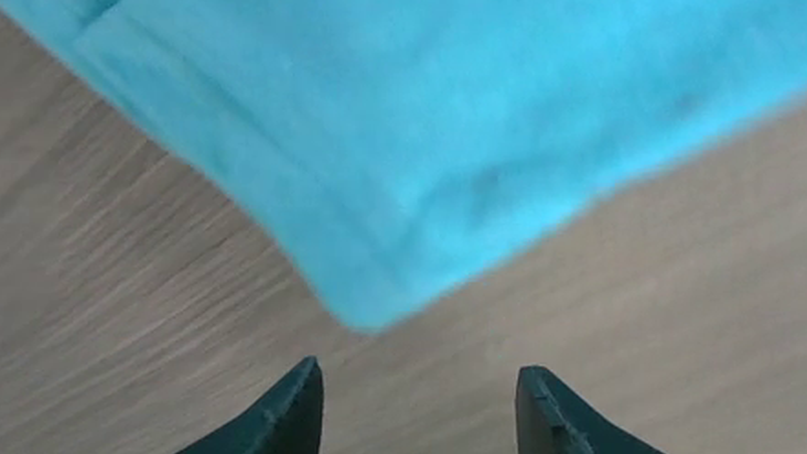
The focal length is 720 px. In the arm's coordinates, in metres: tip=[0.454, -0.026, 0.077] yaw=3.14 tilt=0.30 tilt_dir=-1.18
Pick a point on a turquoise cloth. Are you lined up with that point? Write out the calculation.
Turquoise cloth: pixel (416, 48)
Where the gripper would land: (453, 224)
Offset right in the image ~ -0.010 m
Offset up in the image ~ 0.048 m
Image right, in the arm's axes = (cos(yaw), sin(yaw)) = (cos(3.14), sin(3.14)) = (-1.000, 0.002)
Image up, in the arm's axes = (-sin(yaw), cos(yaw)) = (-0.002, -1.000)
Move = offset right * image right + offset up * image up = -0.010 * (-1.000, 0.002) + 0.048 * (-0.002, -1.000) = (0.010, -0.048) m
New position = tip + move = (0.454, -0.026) + (0.010, -0.048) = (0.464, -0.074) m
Distance to move = sqrt(0.010**2 + (-0.048)**2) = 0.049 m
Lined up (within 0.02 m)? 0.049 >= 0.02, so no
